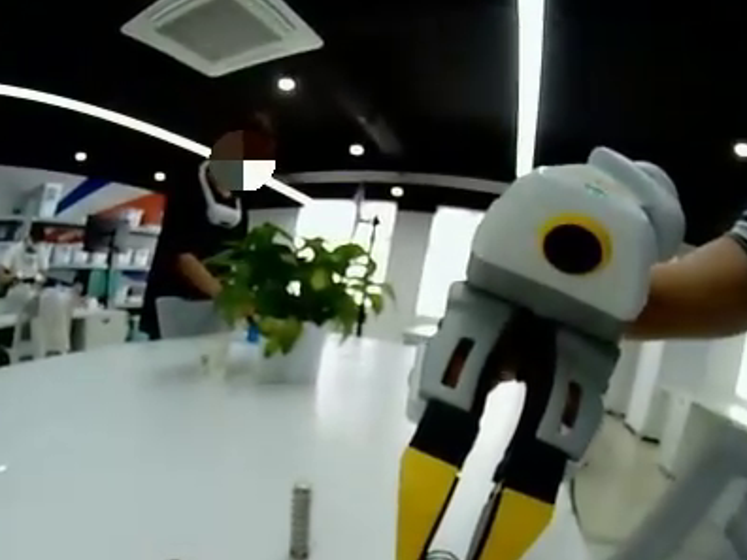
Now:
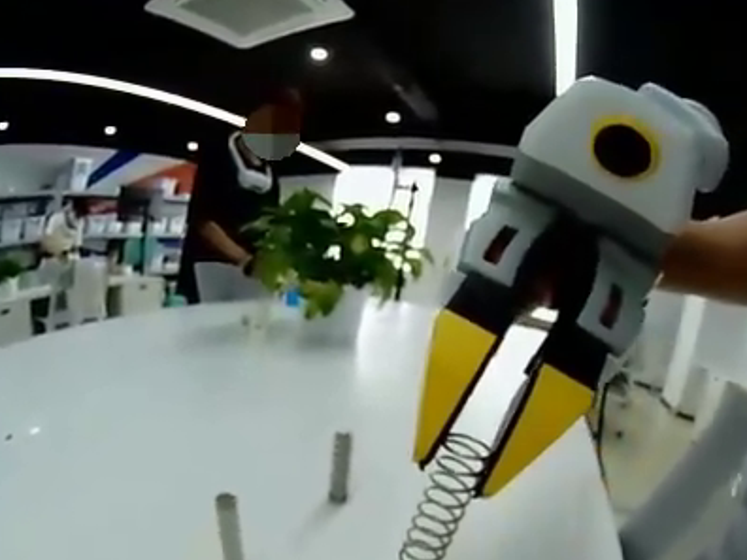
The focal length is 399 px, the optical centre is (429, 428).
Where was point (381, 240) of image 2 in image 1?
[342, 275]
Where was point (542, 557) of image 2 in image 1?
out of view
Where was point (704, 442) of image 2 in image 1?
[681, 475]
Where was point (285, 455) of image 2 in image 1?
[243, 506]
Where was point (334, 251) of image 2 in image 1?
[294, 287]
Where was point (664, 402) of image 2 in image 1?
[628, 427]
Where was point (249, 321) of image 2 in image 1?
[209, 360]
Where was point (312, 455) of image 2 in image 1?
[271, 506]
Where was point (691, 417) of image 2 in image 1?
[656, 440]
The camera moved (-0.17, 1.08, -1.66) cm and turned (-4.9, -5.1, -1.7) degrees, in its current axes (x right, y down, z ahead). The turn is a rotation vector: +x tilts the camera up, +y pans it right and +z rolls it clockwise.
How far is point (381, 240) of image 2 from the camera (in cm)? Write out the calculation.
Same point in image 1: (342, 275)
Lens distortion: too large to triangulate
Estimated depth ≈ 73.7 cm
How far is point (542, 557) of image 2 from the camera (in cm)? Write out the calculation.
Same point in image 1: out of view, so can't triangulate
Estimated depth ≈ 27.3 cm
